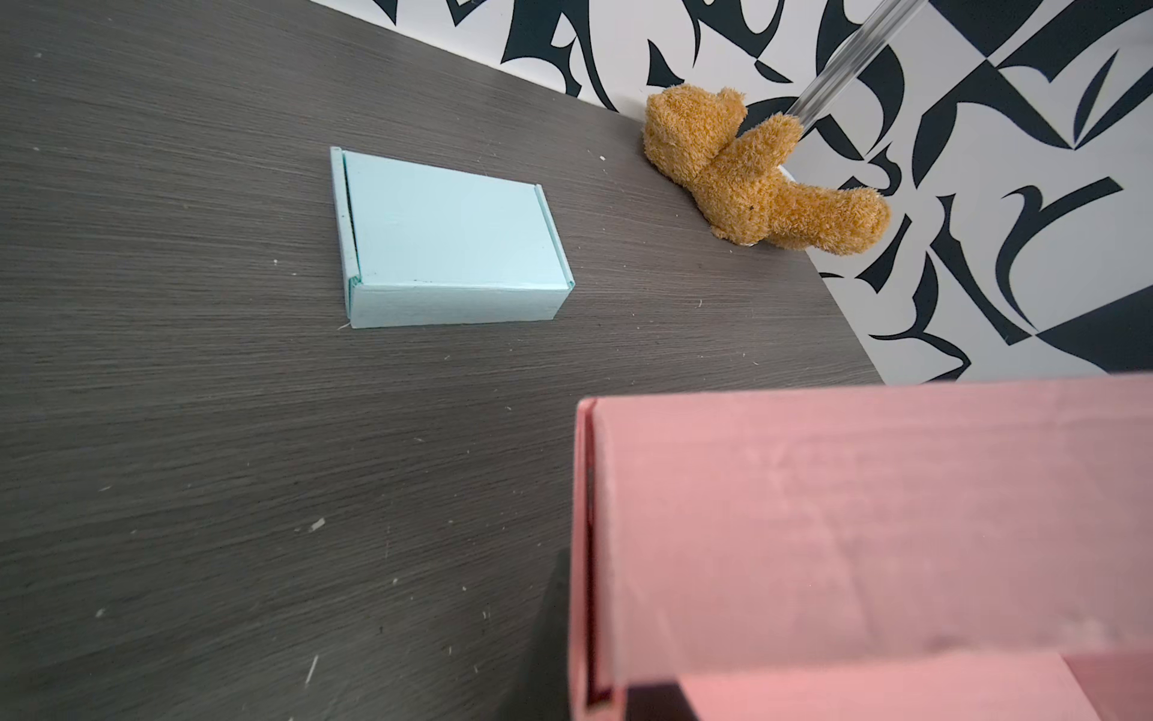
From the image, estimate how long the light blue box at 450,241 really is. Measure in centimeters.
15.3 cm
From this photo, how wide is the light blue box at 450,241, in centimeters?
10.9 cm
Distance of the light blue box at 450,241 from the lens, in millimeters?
275 mm
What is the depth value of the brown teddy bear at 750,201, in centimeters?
49.5 cm
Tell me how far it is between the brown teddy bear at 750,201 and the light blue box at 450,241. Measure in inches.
14.9 in
